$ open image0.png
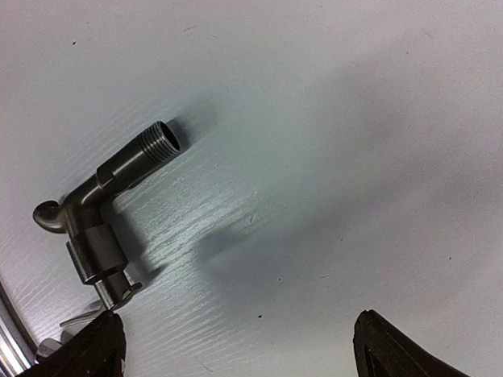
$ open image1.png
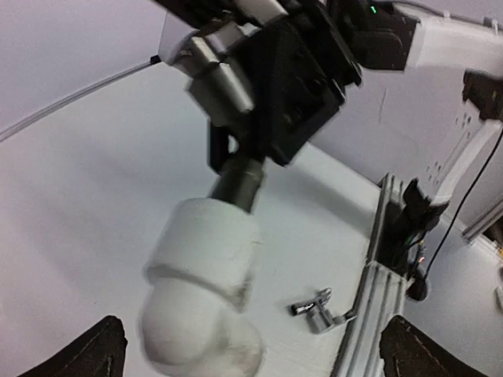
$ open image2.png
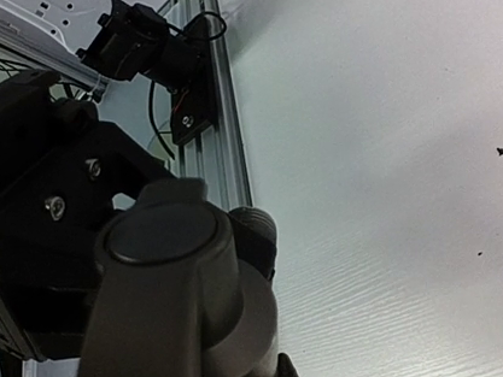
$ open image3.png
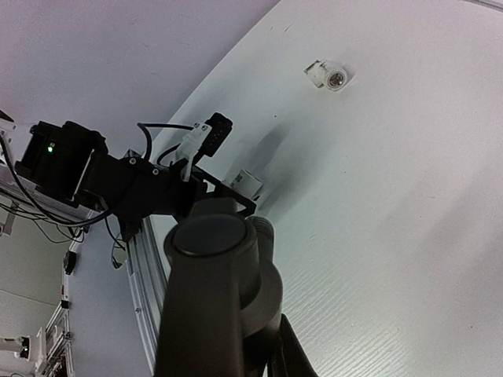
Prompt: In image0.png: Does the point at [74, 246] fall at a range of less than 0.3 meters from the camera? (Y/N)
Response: Y

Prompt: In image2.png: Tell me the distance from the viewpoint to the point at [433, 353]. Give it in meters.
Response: 0.241 meters

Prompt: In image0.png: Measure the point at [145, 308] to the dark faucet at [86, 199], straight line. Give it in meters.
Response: 0.074 meters

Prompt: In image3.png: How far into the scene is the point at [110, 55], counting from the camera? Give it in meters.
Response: 0.560 meters

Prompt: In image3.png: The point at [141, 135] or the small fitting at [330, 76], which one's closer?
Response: the small fitting at [330, 76]

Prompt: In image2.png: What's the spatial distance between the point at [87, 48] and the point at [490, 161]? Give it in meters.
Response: 0.392 meters

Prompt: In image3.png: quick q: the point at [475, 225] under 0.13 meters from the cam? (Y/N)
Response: N

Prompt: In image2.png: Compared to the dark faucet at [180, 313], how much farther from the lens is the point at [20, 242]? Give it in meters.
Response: 0.046 meters

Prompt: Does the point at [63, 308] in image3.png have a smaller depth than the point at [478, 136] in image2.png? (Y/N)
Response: N

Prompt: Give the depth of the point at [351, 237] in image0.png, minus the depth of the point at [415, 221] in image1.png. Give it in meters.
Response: -0.379 meters

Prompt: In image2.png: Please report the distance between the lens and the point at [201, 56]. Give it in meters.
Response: 0.496 meters

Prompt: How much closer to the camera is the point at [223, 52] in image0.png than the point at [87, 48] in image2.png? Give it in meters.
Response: 0.262 meters

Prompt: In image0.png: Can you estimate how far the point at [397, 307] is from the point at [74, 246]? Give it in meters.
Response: 0.183 meters

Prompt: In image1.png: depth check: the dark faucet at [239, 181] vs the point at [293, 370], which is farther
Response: the point at [293, 370]

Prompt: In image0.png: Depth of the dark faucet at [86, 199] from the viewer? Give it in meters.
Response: 0.131 meters

